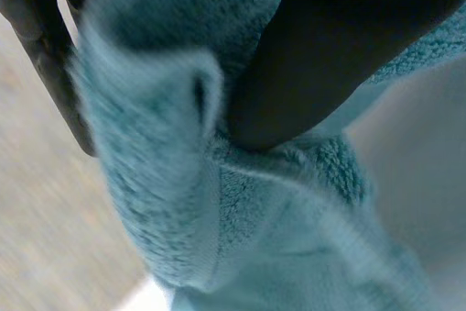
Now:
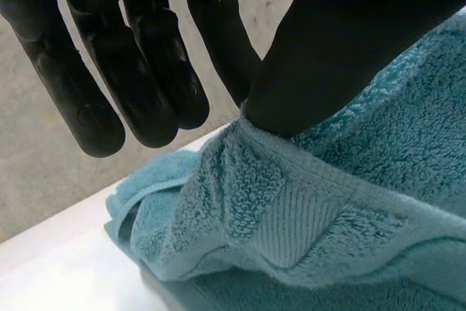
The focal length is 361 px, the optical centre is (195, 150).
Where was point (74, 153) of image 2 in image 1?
[121, 238]
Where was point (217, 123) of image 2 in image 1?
hidden
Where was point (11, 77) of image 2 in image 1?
[42, 183]
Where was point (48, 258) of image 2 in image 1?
out of view
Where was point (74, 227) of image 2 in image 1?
out of view
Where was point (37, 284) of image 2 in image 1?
out of view
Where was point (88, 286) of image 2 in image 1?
out of view
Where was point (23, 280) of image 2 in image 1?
out of view
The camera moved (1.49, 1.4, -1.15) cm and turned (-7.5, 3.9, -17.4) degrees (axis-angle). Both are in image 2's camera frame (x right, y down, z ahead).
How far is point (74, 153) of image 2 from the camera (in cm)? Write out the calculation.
Match in image 1: (121, 238)
Lens distortion: small
With the camera's turn undone = (121, 238) rotated by (7.5, -3.9, 17.4) degrees = (81, 161)
Shift in y = 161 − 153 = 8 px, too small to triangulate
Depth by eye ≈ 62.3 cm
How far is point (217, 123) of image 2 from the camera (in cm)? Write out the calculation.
Match in image 1: hidden, so can't triangulate
Depth by eye ≈ 68.4 cm
